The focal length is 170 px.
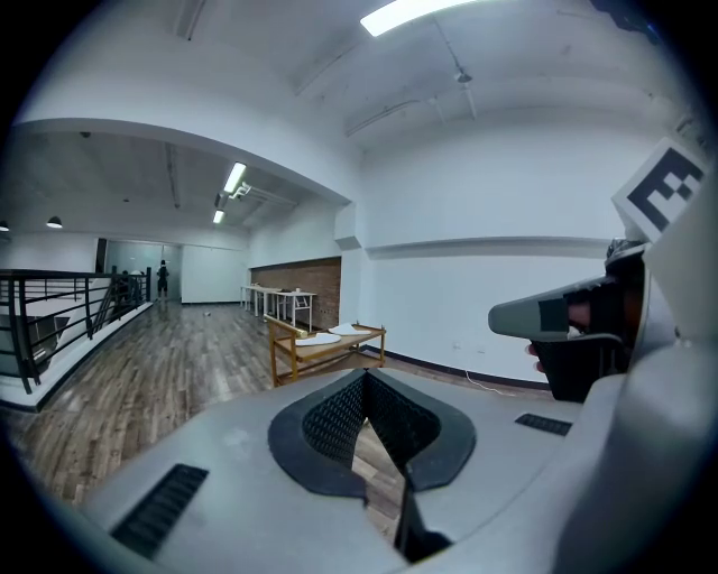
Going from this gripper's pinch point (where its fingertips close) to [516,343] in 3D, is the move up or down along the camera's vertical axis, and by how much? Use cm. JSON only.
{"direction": "down", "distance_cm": 51.1}

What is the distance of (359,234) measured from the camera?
2.244 m

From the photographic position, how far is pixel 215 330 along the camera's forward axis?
2.605m

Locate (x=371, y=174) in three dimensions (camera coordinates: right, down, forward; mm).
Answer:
(151, -1654, 2243)

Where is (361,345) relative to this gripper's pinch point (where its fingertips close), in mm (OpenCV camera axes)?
(-5, 799, 2245)

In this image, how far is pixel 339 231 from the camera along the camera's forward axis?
2365 mm

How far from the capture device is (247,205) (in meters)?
3.991

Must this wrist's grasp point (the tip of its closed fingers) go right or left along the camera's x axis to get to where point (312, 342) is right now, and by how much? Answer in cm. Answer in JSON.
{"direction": "left", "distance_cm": 26.2}

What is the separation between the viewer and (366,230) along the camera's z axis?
229.1cm

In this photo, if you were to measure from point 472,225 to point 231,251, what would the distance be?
6.716m

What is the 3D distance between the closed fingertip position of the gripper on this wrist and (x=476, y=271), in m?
1.895

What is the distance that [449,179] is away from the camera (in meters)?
1.587

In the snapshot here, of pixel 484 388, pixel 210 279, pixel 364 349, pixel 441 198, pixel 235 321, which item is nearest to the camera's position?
pixel 484 388

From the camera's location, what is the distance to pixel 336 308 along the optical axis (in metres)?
2.882

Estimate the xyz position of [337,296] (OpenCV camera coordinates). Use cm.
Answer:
(-41.8, 17.5, 288.3)

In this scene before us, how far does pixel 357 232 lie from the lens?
220.8 centimetres

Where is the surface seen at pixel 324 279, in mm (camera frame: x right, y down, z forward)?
(-679, -123, 3096)

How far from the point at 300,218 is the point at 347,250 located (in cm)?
182.1

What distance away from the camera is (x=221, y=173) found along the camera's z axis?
2633 mm

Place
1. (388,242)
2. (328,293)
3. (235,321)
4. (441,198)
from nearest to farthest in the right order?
(441,198)
(388,242)
(328,293)
(235,321)

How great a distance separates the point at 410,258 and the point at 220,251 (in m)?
6.072

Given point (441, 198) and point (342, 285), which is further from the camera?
point (342, 285)

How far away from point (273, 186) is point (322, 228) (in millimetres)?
1822

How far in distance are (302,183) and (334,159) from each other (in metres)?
0.578

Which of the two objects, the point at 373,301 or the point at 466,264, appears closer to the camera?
the point at 466,264

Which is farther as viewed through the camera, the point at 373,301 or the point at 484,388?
the point at 373,301

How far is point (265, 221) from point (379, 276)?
4.622 metres
